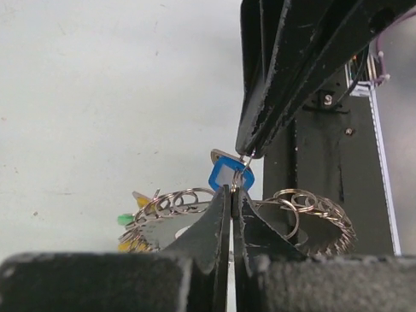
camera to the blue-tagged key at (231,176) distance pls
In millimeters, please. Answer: 174 mm
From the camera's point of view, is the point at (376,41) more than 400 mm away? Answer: yes
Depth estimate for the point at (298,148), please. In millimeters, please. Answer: 438 mm
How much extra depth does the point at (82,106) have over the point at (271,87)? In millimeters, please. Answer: 306 mm
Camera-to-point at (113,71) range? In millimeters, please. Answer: 472 mm
